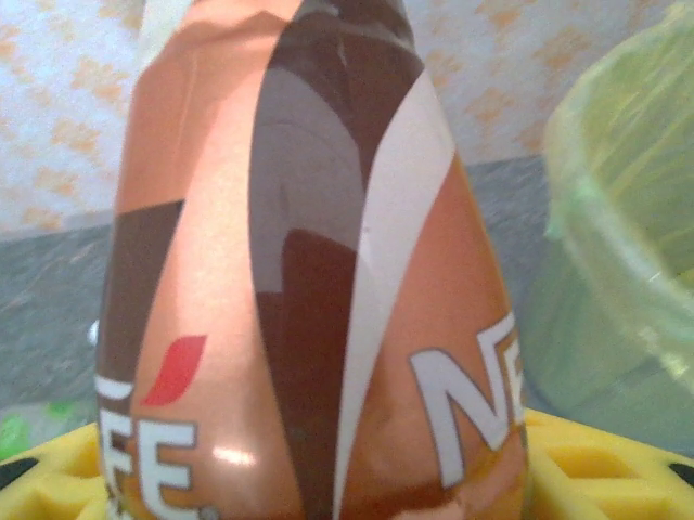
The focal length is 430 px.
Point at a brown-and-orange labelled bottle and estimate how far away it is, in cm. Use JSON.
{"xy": [309, 360], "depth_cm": 4.7}
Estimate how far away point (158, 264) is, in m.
0.048
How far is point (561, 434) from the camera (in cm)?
6.7
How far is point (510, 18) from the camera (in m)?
0.432
